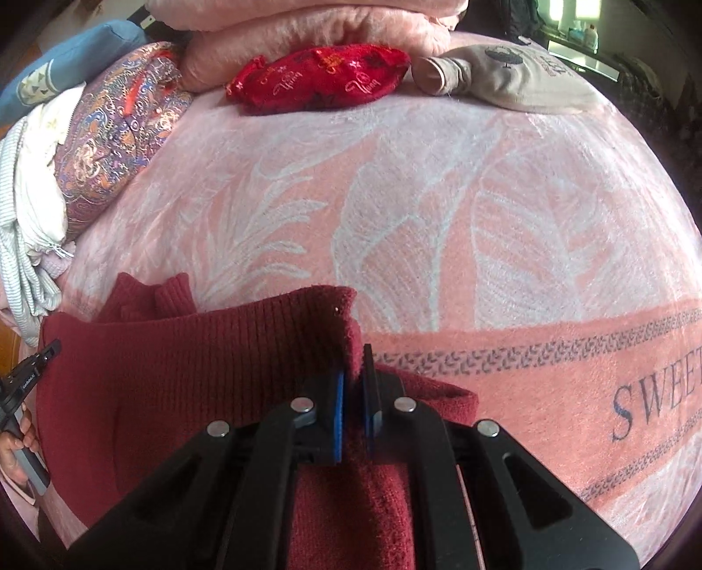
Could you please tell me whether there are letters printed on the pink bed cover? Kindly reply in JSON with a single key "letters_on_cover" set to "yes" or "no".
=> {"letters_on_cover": "yes"}
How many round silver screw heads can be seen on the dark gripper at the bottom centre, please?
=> Four screw heads
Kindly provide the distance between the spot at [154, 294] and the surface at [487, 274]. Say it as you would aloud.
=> twenty-eight centimetres
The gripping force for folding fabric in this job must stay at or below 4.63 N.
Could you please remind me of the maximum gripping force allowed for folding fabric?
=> The maximum gripping force allowed is 4.63 N.
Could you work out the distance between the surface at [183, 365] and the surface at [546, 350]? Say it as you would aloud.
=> twenty-three centimetres
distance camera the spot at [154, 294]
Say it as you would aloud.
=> twenty centimetres
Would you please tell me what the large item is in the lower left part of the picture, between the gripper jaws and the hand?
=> It is a dark red knitted garment.
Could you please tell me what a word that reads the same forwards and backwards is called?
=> A palindrome
